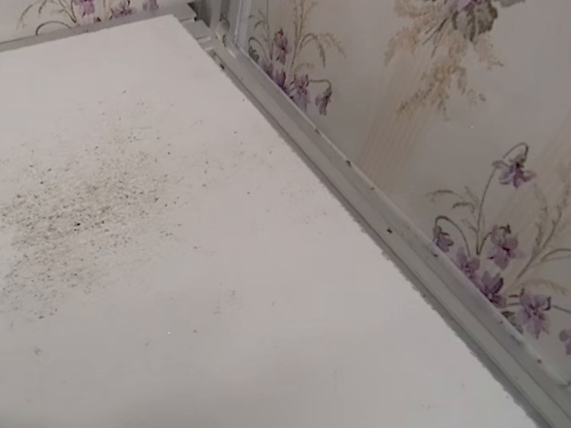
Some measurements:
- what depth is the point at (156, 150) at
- 14.5in.
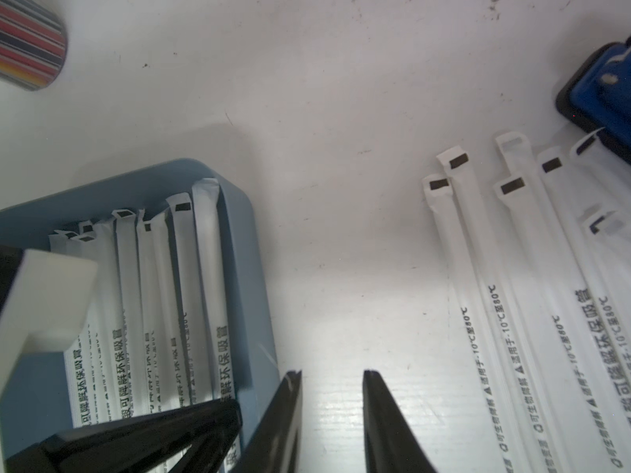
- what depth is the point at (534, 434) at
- 5.4in.
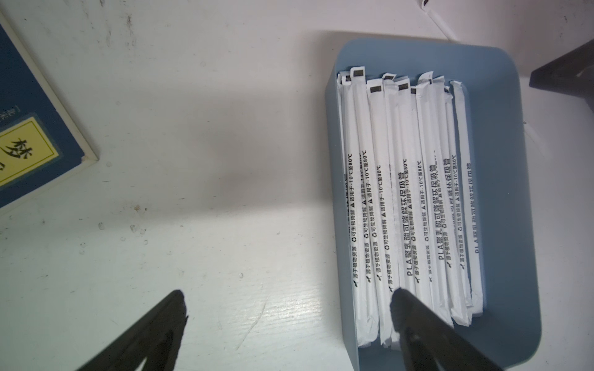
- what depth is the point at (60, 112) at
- 5.9in.
